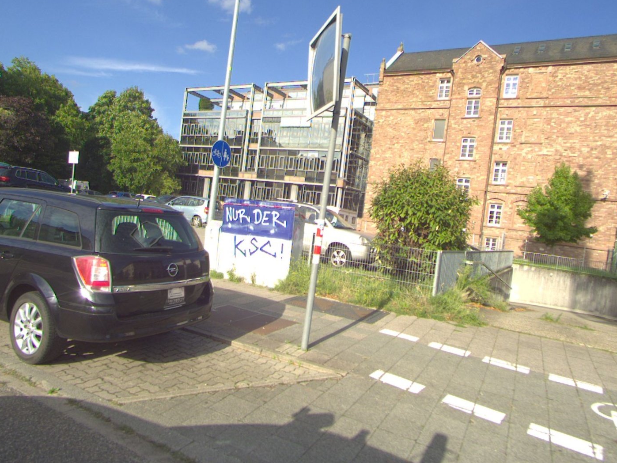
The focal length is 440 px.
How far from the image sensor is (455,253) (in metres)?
8.92

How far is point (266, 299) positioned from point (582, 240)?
127ft

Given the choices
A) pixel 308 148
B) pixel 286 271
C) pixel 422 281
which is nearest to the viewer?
pixel 286 271

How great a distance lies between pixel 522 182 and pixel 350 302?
3760cm

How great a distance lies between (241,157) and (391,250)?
47545 millimetres

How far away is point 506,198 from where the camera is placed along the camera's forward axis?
1598 inches

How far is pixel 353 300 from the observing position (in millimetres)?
7830

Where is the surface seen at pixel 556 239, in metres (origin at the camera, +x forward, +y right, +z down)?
(32.62, 18.24, 0.53)

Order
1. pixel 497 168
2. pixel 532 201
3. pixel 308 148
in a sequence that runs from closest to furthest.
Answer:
1. pixel 532 201
2. pixel 497 168
3. pixel 308 148

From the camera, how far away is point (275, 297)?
7.60m

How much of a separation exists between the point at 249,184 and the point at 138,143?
13.8m

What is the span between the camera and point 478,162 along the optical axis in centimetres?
4132

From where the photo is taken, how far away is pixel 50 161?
49.6 m

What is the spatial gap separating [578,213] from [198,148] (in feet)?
163

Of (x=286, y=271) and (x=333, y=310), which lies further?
(x=286, y=271)

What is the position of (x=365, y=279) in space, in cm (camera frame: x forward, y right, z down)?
(906, 116, 96)

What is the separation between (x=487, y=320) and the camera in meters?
7.65

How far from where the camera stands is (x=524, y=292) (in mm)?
30881

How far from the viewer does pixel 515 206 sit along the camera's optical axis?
132 feet

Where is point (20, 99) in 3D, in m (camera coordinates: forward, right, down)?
(43.27, -29.17, -12.82)

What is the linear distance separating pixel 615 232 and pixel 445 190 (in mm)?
34999

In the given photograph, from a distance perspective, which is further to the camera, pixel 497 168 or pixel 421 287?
pixel 497 168
